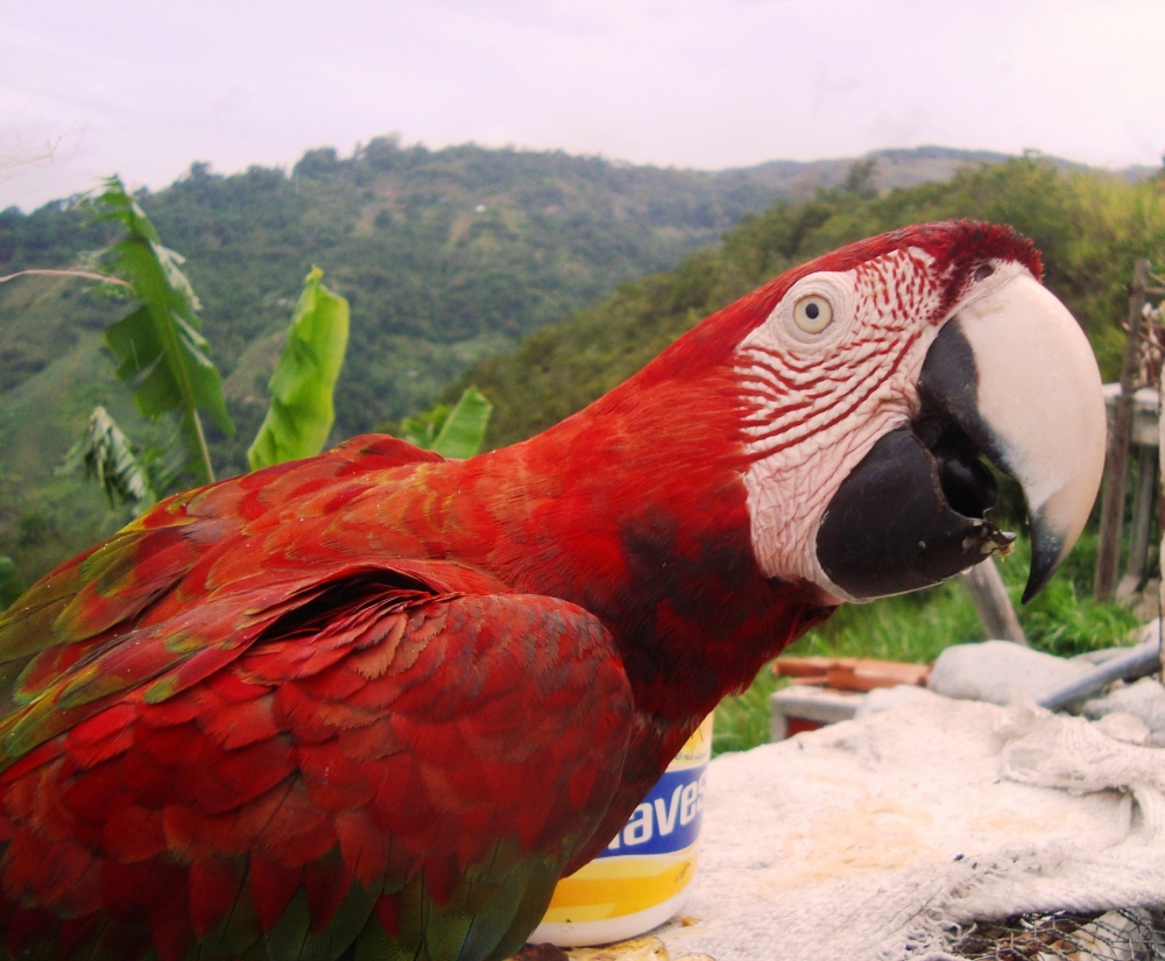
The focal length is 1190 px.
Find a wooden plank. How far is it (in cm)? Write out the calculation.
Pixel: (1118, 446)
Edge pixels: (1102, 600), (1142, 260)
Size in pixels = √((1142 - 1102)² + (600 - 260)²) = 342 px
Physical size ≈ 85.4 cm
Distance from the camera = focal length · physical size / size in pixels = 1190 · 85.4 / 342 = 297.2 cm
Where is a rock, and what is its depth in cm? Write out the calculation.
Pixel: (1000, 671)
Edge pixels: (931, 673), (1092, 669)
Size in pixels = √((1092 - 931)² + (673 - 669)²) = 161 px
Physical size ≈ 31.6 cm
Distance from the camera = focal length · physical size / size in pixels = 1190 · 31.6 / 161 = 233.6 cm
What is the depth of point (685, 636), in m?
1.15
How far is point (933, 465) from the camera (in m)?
1.11
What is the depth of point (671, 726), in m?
1.20
